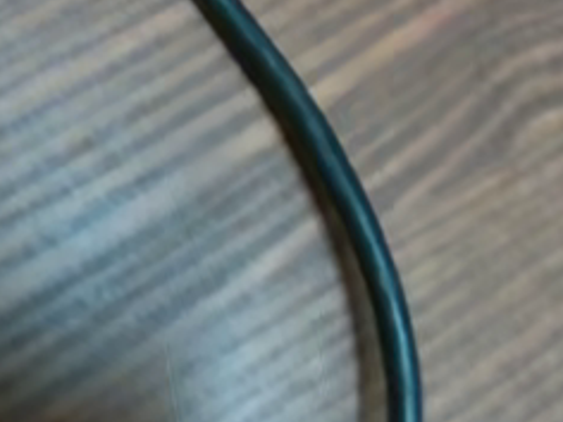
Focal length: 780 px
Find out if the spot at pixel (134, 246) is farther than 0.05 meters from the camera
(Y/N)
Y
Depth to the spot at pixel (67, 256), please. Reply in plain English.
Looking through the camera, the spot at pixel (67, 256) is about 0.097 meters away.
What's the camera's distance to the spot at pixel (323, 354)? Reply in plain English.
Looking through the camera, the spot at pixel (323, 354) is about 0.104 meters away.
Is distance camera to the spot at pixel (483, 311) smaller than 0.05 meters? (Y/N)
N
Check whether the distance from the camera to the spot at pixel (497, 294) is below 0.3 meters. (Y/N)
Y
